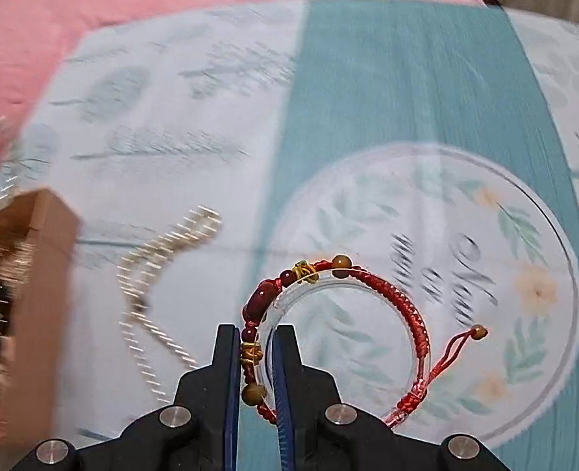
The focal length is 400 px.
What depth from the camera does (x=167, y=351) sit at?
221 mm

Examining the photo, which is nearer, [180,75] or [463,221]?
[463,221]

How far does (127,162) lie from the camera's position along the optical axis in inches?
11.84

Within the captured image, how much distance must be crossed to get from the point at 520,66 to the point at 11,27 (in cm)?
125.7

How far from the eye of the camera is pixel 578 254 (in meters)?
0.217

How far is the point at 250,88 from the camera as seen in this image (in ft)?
1.063

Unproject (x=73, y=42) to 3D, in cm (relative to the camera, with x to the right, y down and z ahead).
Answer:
(-45.4, -42.1, 69.2)

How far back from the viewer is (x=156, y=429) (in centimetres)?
7.0

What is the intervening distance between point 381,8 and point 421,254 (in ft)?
0.951

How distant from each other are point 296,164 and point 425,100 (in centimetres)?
12.2

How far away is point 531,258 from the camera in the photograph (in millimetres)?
222

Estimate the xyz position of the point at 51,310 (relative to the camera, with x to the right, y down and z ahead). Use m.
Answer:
(-0.156, 0.049, 0.226)

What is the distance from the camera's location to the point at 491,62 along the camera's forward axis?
12.30 inches

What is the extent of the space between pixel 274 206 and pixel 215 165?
0.059m

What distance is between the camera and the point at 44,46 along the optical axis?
0.717m

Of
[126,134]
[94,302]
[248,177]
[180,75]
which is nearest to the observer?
[94,302]

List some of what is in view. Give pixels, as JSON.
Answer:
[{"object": "red bracelet", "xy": [338, 334]}]

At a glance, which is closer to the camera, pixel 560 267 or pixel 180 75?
pixel 560 267
